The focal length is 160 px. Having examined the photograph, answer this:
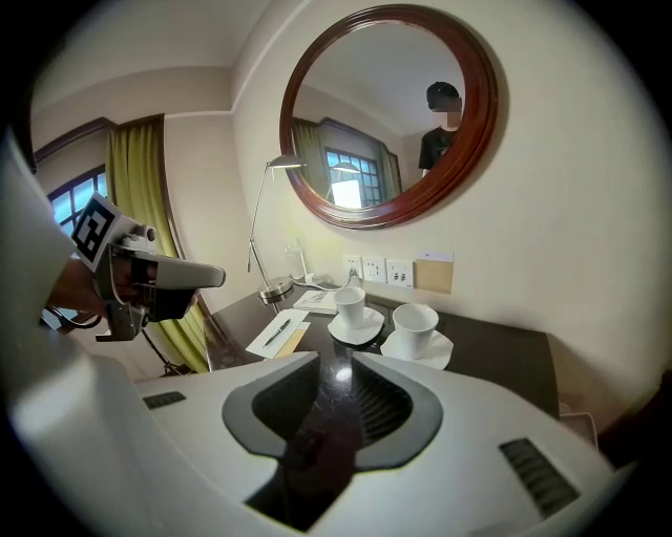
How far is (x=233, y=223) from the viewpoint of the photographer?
44.02 inches

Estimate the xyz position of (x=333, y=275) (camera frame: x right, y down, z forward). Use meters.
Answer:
(-0.021, 0.014, 0.711)

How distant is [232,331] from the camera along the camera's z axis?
495 millimetres

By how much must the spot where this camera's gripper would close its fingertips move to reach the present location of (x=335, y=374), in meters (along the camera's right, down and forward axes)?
(0.002, 0.164, 0.193)

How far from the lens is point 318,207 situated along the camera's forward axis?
58.6 centimetres

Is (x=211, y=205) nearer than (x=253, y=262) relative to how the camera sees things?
Yes

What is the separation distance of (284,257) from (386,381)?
1.018m

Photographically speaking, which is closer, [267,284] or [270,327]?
[270,327]

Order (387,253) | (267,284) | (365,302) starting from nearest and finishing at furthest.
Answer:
(387,253) → (365,302) → (267,284)

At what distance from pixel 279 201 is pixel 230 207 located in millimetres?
616

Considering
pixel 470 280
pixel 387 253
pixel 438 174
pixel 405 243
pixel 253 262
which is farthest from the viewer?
pixel 253 262

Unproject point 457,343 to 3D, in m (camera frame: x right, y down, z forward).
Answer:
(0.273, 0.163, 0.293)

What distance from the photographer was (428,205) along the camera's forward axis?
0.326 metres

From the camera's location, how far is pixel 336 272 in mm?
689

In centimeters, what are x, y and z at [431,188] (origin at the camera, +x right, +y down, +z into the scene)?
(21.3, -19.3, 30.6)

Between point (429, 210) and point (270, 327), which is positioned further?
point (270, 327)

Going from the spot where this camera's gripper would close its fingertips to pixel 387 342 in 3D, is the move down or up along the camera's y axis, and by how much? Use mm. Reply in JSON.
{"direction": "down", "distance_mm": 111}

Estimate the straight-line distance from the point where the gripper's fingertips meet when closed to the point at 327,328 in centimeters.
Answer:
35.8

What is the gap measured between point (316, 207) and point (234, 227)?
93.2cm

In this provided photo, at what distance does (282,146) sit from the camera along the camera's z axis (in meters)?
0.582

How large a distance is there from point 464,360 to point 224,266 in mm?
1469

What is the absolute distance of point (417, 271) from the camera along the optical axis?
431 millimetres

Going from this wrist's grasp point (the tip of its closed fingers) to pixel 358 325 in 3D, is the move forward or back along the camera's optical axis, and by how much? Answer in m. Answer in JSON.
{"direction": "forward", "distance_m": 0.298}

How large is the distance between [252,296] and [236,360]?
1.443 feet

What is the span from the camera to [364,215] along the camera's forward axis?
1.511 ft

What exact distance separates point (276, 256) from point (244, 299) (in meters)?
0.435

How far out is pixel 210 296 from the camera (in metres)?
1.040
